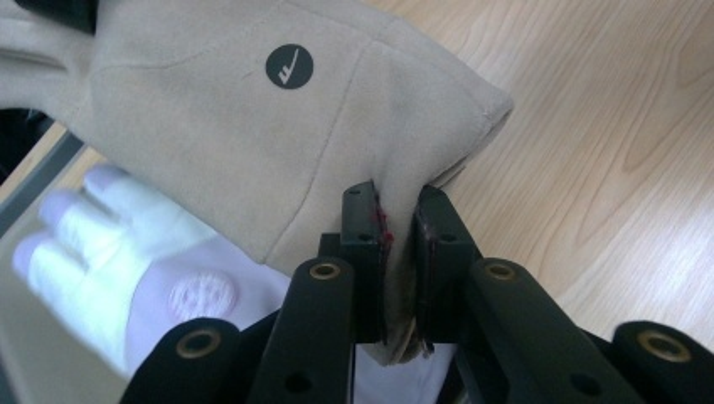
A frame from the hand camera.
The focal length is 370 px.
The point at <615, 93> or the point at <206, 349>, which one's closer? the point at <206, 349>
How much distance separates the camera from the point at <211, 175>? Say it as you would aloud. fifteen centimetres
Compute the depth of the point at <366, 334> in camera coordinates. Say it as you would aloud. eight centimetres
